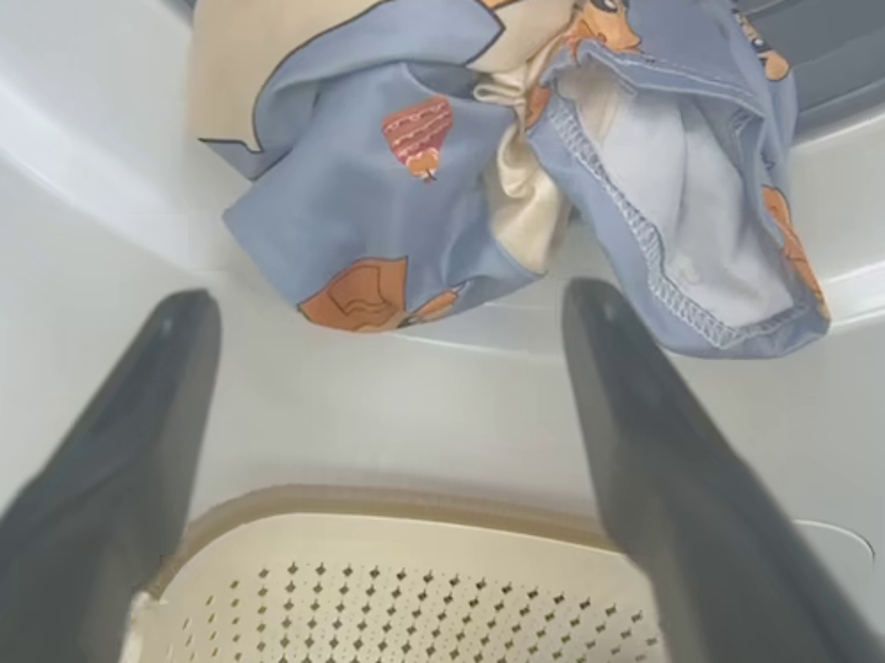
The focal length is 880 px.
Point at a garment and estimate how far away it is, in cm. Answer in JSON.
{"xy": [435, 98], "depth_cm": 23.5}
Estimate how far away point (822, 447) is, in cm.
39.1
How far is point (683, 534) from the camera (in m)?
0.072
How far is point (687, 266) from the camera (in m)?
0.255
